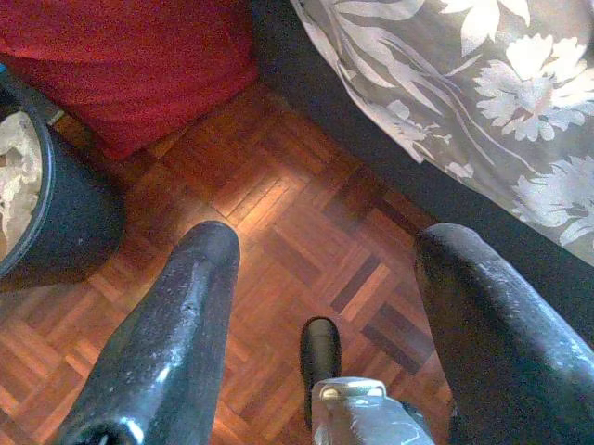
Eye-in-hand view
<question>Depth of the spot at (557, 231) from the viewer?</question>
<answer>about 16.9 inches</answer>
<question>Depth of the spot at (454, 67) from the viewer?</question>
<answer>about 13.6 inches</answer>
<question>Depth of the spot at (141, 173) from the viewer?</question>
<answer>about 28.1 inches</answer>
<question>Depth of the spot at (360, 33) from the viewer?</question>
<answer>about 15.9 inches</answer>
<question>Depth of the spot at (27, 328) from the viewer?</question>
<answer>about 26.6 inches</answer>
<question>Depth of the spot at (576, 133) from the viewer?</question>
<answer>about 12.4 inches</answer>
